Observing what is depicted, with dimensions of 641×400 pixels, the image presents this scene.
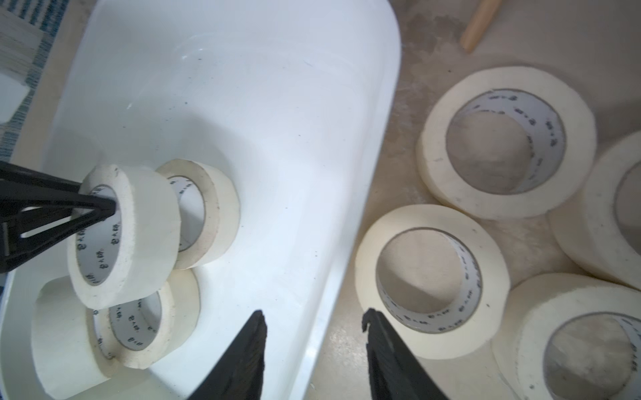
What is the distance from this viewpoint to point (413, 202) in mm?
228

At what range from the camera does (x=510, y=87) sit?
0.182 m

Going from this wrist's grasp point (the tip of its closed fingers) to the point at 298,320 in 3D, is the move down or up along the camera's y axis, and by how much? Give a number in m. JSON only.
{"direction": "down", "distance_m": 0.075}

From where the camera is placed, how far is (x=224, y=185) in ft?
0.855

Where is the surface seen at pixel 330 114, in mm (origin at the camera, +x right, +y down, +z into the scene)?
(16, -88, 255)

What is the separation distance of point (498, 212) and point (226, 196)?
25.7 centimetres

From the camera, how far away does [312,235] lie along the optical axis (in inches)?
9.85

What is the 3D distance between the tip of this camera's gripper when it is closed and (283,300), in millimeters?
172

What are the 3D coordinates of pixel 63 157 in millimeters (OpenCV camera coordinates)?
(-275, -41, 244)

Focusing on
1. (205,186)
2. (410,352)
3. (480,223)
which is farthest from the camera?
(205,186)

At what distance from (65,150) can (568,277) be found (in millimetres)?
490

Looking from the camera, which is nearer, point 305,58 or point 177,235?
point 177,235

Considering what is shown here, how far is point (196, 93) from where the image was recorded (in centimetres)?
30.8

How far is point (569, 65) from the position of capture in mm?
202

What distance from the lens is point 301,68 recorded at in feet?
0.880

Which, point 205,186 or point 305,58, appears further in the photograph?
point 305,58

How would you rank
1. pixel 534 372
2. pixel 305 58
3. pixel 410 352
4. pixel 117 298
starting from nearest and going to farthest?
1. pixel 410 352
2. pixel 534 372
3. pixel 117 298
4. pixel 305 58

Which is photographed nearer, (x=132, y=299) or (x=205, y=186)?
(x=132, y=299)

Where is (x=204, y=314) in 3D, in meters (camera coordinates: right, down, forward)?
(-0.138, 0.134, 0.278)

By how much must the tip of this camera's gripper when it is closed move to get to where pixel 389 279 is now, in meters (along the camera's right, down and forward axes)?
(0.074, 0.027, 0.133)

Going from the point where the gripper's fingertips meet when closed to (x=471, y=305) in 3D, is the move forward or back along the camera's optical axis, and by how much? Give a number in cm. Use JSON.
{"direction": "forward", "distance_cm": 9.0}

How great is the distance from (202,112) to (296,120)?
13.8cm

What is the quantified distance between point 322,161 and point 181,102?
8.66 inches

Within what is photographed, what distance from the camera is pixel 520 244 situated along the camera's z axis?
0.203m

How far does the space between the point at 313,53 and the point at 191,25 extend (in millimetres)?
167

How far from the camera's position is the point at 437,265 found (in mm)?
219

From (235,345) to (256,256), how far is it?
0.649ft
